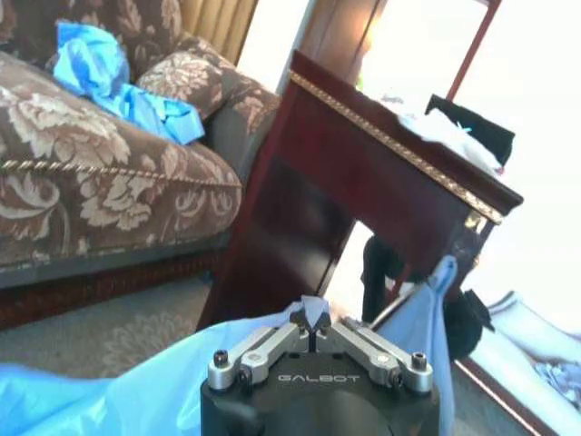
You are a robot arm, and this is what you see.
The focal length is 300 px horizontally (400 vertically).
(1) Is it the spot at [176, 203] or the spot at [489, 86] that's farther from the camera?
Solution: the spot at [489, 86]
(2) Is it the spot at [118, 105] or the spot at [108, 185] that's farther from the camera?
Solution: the spot at [118, 105]
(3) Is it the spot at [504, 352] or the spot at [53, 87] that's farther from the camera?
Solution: the spot at [504, 352]
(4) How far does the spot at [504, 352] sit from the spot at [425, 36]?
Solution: approximately 83.5 in
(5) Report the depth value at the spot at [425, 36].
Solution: approximately 108.6 in
